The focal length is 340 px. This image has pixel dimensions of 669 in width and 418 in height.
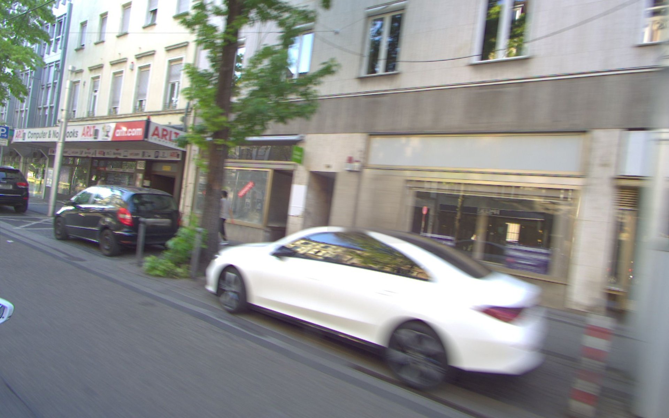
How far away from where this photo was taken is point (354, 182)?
10.2 metres

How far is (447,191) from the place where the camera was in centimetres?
891

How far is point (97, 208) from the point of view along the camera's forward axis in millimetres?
8241

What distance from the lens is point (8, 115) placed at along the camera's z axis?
89.8ft

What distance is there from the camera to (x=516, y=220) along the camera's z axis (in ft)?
52.3

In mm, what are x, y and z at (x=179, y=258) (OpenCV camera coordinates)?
(-3181, 796, 6975)

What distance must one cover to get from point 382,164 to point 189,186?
343 inches

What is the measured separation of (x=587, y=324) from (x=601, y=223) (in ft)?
6.71

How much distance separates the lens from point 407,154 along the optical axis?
946 cm

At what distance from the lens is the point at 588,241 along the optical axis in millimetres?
7181

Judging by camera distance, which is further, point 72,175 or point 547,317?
point 72,175

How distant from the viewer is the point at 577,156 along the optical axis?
293 inches

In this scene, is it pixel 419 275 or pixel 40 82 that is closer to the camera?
pixel 419 275

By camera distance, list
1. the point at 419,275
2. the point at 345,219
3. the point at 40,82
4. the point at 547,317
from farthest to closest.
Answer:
the point at 40,82, the point at 345,219, the point at 547,317, the point at 419,275

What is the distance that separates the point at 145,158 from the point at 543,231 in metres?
18.5

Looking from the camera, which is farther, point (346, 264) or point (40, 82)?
point (40, 82)

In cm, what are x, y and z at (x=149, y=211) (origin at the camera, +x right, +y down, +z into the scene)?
(-440, -14, 811)

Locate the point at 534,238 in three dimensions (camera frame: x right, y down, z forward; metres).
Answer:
(8.95, 0.85, 15.52)

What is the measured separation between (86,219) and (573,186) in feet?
36.9

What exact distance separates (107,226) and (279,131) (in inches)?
239

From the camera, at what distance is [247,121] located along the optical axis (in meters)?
7.50

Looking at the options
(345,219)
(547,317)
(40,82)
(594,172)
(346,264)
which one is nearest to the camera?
(346,264)

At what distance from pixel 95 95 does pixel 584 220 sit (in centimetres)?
2406
